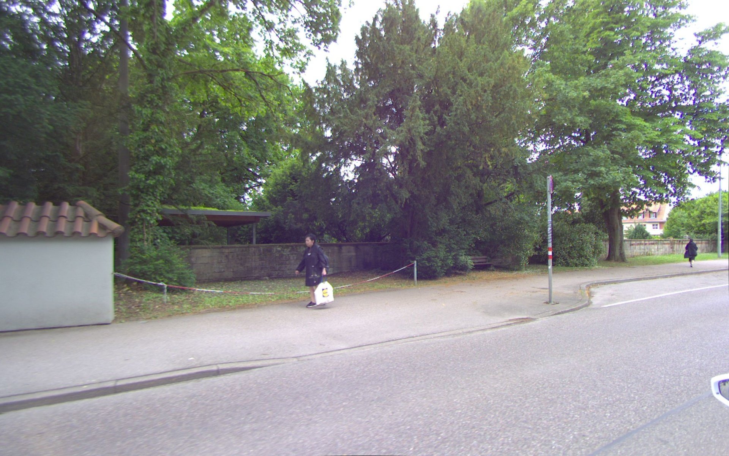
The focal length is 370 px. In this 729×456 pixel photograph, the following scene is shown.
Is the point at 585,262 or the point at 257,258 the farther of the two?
the point at 585,262

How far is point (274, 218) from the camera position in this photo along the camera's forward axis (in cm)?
1545

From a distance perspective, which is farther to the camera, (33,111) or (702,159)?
(702,159)

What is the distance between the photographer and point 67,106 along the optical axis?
6.33m

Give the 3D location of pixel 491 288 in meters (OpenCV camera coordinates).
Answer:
(3.59, 1.59, 10.76)

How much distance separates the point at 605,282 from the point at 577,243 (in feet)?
25.0

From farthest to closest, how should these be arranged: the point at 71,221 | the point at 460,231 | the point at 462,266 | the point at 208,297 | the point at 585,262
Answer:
the point at 585,262, the point at 460,231, the point at 462,266, the point at 208,297, the point at 71,221

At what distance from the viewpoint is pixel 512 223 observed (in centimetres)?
1755

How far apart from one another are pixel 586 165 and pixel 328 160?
11.6 metres

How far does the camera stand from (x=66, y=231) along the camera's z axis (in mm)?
6091

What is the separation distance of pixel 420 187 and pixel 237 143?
1401 cm

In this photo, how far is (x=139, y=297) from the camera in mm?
8262

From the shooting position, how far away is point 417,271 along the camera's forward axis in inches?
537

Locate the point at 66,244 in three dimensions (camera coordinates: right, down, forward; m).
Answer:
(-4.93, 0.21, 6.13)

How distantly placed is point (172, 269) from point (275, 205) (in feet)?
19.1

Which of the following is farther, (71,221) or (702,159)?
(702,159)

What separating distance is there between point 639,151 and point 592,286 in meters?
12.7

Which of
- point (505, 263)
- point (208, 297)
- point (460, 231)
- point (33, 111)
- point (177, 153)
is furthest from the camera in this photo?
point (505, 263)

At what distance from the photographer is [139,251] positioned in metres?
9.58

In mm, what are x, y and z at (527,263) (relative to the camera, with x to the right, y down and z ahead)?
(8252, 1620, 19311)

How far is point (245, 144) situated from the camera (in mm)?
22682

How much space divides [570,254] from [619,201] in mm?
5870

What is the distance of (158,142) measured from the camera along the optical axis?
9.83 metres
